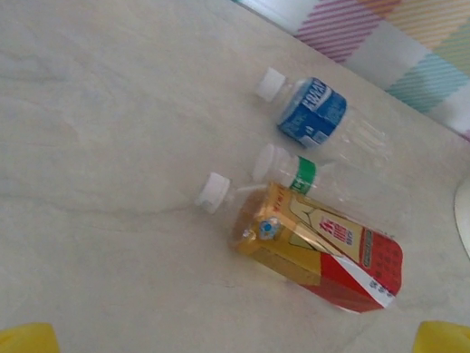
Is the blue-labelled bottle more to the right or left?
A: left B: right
B
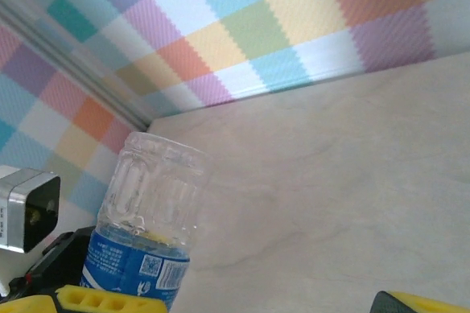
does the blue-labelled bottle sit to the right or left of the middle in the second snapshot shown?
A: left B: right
A
